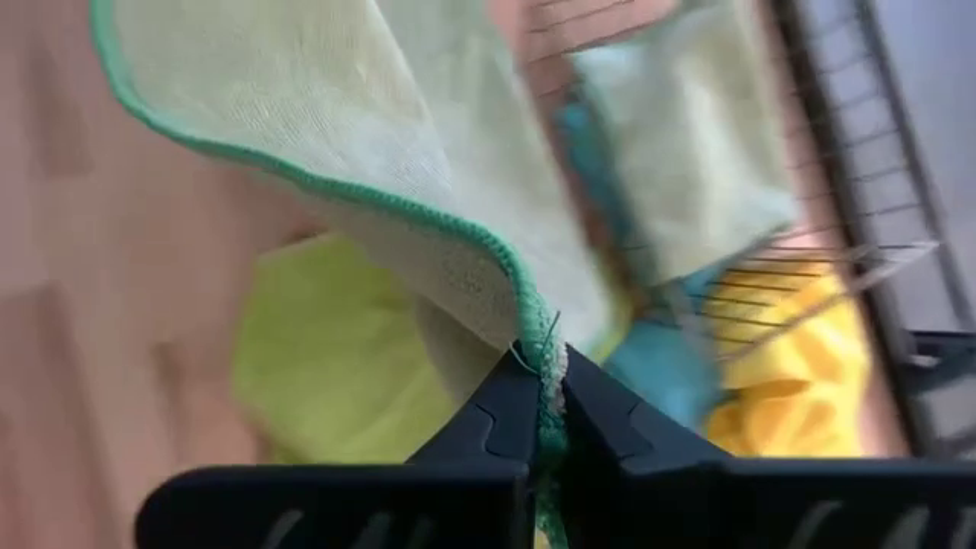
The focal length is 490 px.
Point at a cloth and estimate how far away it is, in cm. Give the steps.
Position in the image: (679, 98)
Opposite edges: (612, 163), (773, 107)
Size in pixels = √((773 - 612)² + (163 - 107)²) = 170 px
Real size ≈ 13.9 cm
Distance from the camera = focal length · real size / size in pixels = 490 · 13.9 / 170 = 40.1 cm
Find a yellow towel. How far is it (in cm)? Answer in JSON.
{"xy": [795, 382], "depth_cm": 37.3}
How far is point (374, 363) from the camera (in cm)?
36.1
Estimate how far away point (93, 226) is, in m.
0.328
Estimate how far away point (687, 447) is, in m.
0.061
